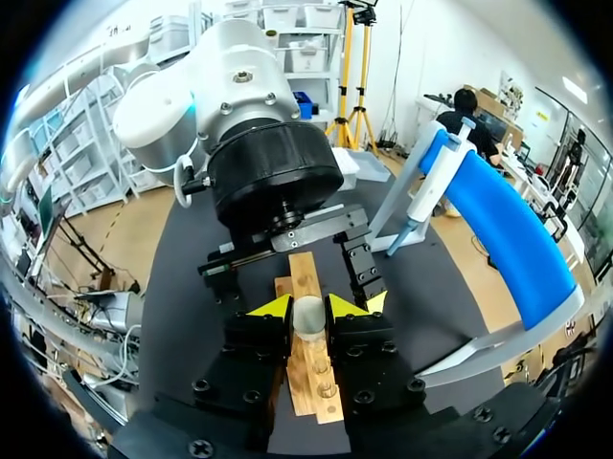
nearer the camera, pixel (471, 312) or pixel (195, 372) - pixel (195, 372)
shallower of pixel (362, 326) and pixel (210, 202) - pixel (362, 326)
pixel (310, 367) camera distance - 19 cm
pixel (302, 193) distance from viewpoint - 9 cm
pixel (400, 62) distance to camera - 165 cm
